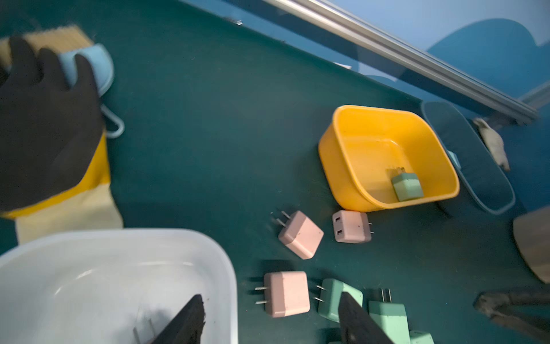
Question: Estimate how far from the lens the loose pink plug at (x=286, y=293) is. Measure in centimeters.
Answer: Close to 20.2 centimeters.

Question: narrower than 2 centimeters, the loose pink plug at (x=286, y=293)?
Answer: no

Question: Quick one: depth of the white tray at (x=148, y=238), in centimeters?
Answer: Looks like 15.4 centimeters.

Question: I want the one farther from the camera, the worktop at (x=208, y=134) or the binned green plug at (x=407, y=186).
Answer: the binned green plug

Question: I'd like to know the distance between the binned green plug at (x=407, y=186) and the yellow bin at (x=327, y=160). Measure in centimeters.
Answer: roughly 15.7 centimeters

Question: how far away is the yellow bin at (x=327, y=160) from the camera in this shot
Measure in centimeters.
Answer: Somewhere near 29.2 centimeters.

